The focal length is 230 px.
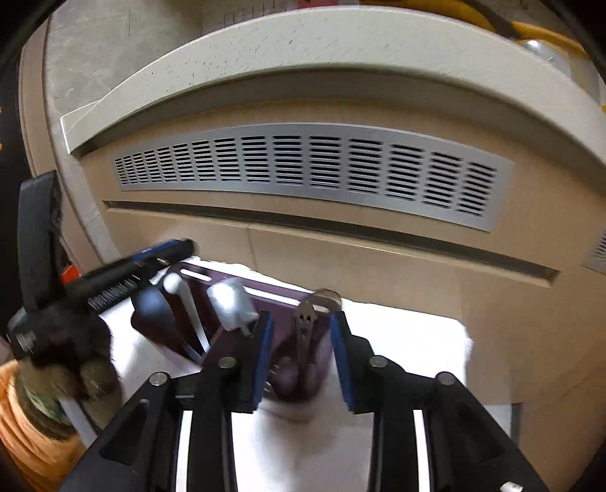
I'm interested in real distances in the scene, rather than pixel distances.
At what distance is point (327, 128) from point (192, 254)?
0.165 m

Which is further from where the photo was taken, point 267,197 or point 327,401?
point 267,197

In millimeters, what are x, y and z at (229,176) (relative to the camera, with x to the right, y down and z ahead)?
(-83, -93, 250)

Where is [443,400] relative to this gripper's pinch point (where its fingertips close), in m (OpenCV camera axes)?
(0.044, 0.009, -0.076)

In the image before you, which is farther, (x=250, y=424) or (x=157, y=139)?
(x=157, y=139)

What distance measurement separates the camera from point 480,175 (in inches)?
6.09

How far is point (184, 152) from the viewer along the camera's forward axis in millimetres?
245

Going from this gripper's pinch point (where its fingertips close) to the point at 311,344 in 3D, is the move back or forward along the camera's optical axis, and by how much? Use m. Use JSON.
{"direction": "forward", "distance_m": 0.038}

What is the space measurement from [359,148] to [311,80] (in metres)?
0.075

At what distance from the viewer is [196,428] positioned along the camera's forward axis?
0.045m

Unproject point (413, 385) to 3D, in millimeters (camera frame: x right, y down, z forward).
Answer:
(39, 45, 66)

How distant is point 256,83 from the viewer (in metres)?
0.171

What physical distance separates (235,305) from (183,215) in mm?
239

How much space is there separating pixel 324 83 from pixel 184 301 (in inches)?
9.52

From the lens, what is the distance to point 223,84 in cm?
17.6

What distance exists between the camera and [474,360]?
0.310m

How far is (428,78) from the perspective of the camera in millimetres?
116

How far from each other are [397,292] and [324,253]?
10.6cm

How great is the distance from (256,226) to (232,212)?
40 mm

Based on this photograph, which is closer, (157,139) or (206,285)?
(206,285)

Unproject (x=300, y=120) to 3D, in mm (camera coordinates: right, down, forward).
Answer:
(-1, -124, 186)

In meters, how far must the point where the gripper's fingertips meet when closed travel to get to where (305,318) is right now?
0.036

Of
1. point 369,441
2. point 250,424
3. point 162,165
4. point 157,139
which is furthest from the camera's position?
point 162,165

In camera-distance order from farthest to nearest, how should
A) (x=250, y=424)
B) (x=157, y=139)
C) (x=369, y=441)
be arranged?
1. (x=157, y=139)
2. (x=250, y=424)
3. (x=369, y=441)

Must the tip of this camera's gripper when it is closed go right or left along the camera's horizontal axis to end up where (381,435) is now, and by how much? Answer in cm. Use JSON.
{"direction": "right", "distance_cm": 2.0}

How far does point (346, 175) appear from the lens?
206 millimetres

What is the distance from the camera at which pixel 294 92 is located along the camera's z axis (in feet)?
0.555
